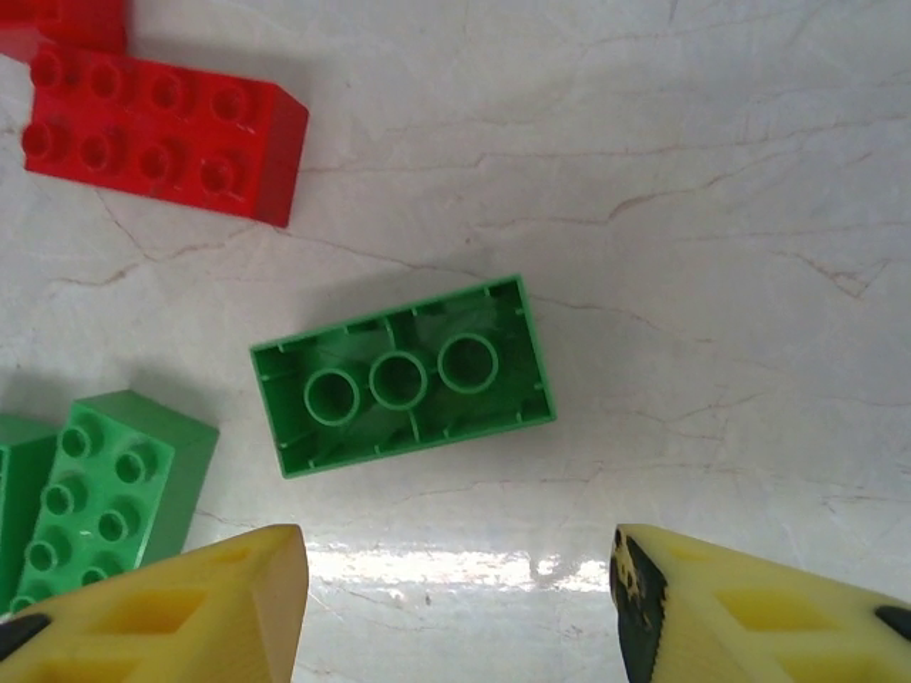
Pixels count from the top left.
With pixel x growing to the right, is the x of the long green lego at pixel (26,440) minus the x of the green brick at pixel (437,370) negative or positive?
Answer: negative
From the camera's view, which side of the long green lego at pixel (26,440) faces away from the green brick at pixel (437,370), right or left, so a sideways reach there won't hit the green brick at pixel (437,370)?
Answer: left
